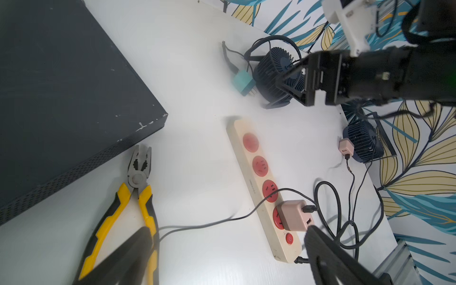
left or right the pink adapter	right
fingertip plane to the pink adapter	115 mm
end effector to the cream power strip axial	153 mm
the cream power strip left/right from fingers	65 mm to the right
